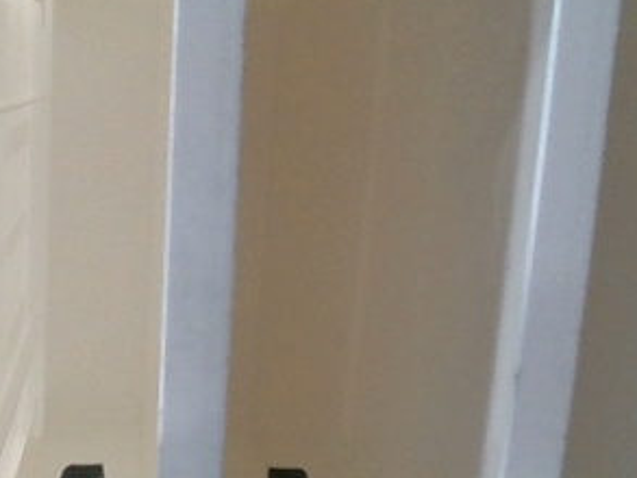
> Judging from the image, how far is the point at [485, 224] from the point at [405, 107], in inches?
approx 2.3in
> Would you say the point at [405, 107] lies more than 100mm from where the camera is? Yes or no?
Yes
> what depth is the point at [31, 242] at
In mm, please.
About 469mm from the camera.
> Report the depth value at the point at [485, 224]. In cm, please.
Around 17.9cm.
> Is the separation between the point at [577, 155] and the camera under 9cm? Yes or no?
No
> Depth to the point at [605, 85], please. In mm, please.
The depth is 156mm.
